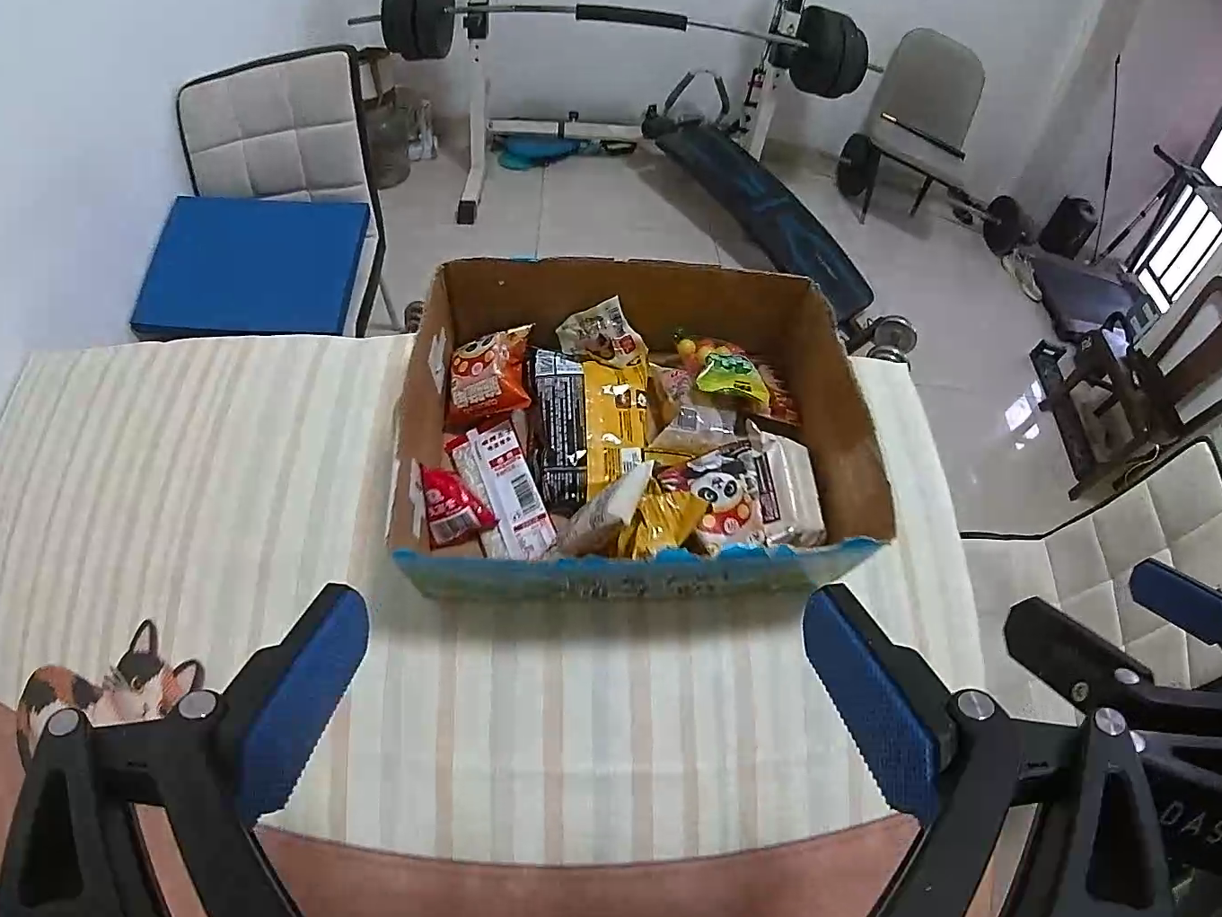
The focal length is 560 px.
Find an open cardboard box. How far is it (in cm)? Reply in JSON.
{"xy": [858, 412], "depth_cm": 35.1}
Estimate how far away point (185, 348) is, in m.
0.452
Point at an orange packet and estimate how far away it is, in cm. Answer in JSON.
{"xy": [486, 376], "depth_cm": 39.4}
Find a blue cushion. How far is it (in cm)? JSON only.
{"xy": [252, 264], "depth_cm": 86.9}
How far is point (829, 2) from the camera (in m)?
1.364
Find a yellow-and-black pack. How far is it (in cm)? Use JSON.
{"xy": [611, 417], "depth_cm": 40.4}
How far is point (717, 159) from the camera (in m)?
1.645
